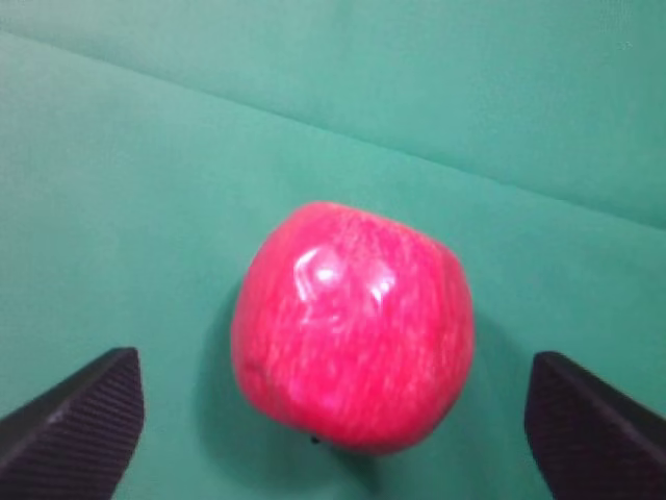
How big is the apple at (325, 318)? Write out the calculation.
True size: about 7.1 cm
Edge pixels: (242, 287), (467, 371)
Apparent size = sqrt((467 - 242)^2 + (371 - 287)^2) = 240 px
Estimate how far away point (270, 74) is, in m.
0.215
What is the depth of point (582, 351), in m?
0.216
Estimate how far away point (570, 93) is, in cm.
22.5
